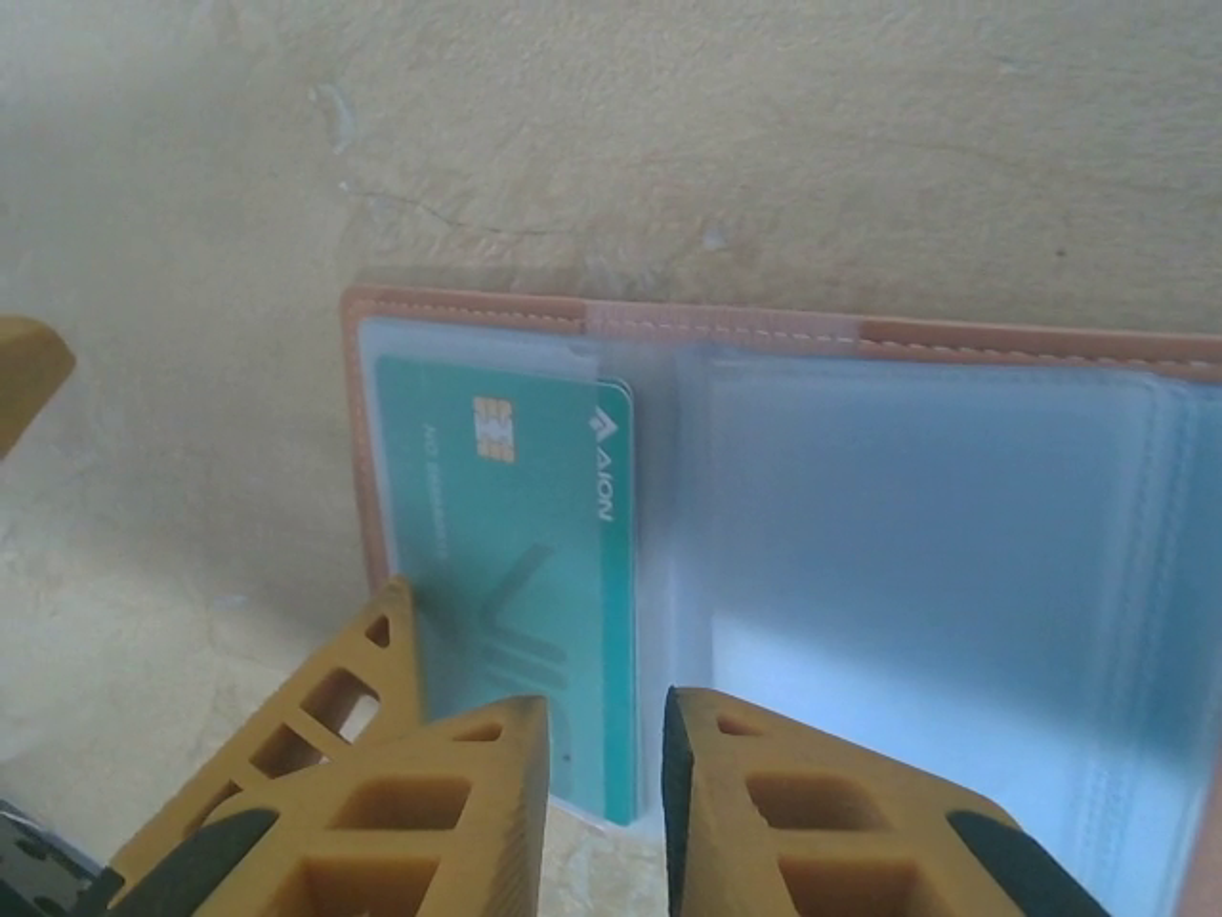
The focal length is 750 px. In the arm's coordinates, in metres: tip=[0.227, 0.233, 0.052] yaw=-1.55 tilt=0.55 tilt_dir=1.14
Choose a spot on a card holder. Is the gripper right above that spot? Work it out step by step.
Card holder: pixel (917, 554)
Spot straight below the gripper: (717, 616)
Gap right in the picture ≈ 0.029 m
Gap up in the picture ≈ 0.016 m
Picture right, in the arm's axes = (cos(yaw), sin(yaw)) = (cos(-1.55), sin(-1.55)) = (0.021, -1.000)
Picture up, in the arm's axes = (-sin(yaw), cos(yaw)) = (1.000, 0.021)
Move = gap right × picture right + gap up × picture up = 0.029 × (0.021, -1.000) + 0.016 × (1.000, 0.021) = (0.017, -0.029) m
Goal = tip + move = (0.227, 0.233) + (0.017, -0.029) = (0.244, 0.204) m
Distance to move = √(0.017² + (-0.029)²) = 0.034 m
Lined up (within 0.02 m)? 0.034 ≥ 0.02, so no
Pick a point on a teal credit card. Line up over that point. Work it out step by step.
Teal credit card: pixel (506, 554)
Spot straight below the gripper: (717, 616)
Gap right in the picture ≈ -0.039 m
Gap up in the picture ≈ 0.006 m
Picture right, in the arm's axes = (cos(yaw), sin(yaw)) = (cos(-1.55), sin(-1.55)) = (0.021, -1.000)
Picture up, in the arm's axes = (-sin(yaw), cos(yaw)) = (1.000, 0.021)
Move = gap right × picture right + gap up × picture up = -0.039 × (0.021, -1.000) + 0.006 × (1.000, 0.021) = (0.005, 0.039) m
Goal = tip + move = (0.227, 0.233) + (0.005, 0.039) = (0.232, 0.272) m
Distance to move = √(0.005² + 0.039²) = 0.039 m
Lined up before the move (within 0.02 m)? 0.039 ≥ 0.02, so no
